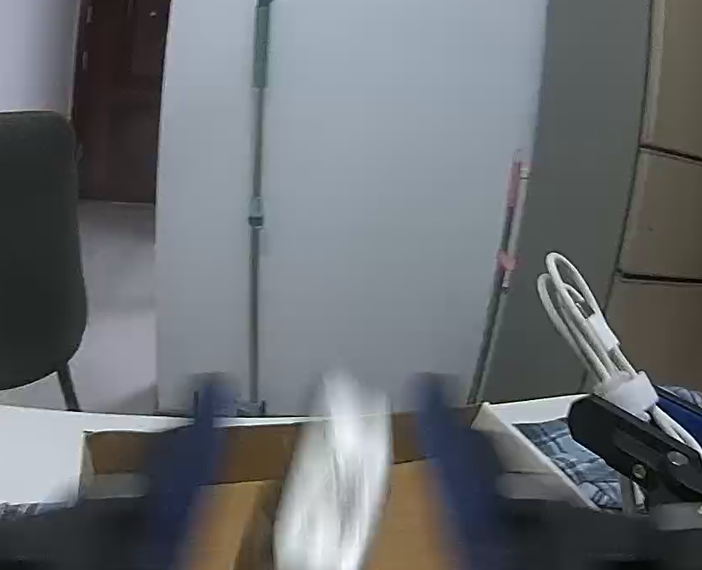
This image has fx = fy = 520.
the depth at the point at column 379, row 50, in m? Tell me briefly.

Depth: 1.18 m.

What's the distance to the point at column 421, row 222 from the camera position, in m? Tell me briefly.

Around 1.34 m.

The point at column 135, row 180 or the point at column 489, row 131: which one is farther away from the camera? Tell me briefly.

Looks like the point at column 135, row 180.

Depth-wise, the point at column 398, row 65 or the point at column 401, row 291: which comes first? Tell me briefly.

Going with the point at column 398, row 65.

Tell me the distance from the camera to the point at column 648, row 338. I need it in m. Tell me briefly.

About 0.98 m from the camera.

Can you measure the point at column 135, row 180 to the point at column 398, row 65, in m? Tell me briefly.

3.04 m or so.

